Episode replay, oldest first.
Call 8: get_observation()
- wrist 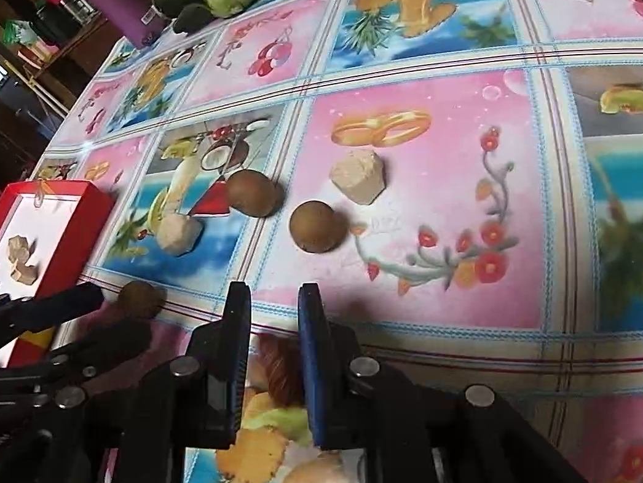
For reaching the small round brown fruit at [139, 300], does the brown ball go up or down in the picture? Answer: down
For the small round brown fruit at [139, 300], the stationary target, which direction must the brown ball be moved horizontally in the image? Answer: left
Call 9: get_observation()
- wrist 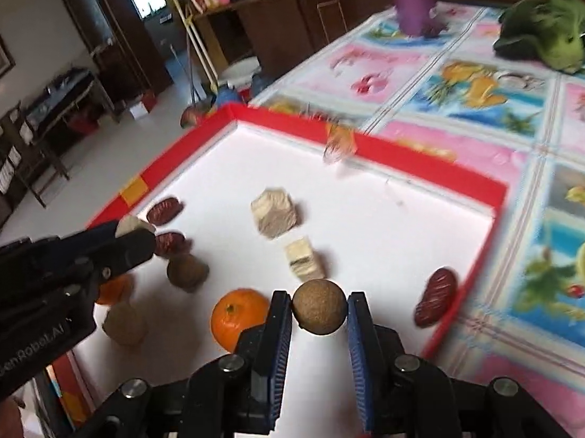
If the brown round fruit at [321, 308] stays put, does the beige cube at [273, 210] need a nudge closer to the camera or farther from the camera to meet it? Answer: closer
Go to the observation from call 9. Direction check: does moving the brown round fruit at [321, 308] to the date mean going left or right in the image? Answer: right
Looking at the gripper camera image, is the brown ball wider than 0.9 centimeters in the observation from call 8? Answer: yes
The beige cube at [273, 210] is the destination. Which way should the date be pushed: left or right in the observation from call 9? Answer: left
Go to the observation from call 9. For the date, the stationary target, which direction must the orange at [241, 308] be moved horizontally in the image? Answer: right
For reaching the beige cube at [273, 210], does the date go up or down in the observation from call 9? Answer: up
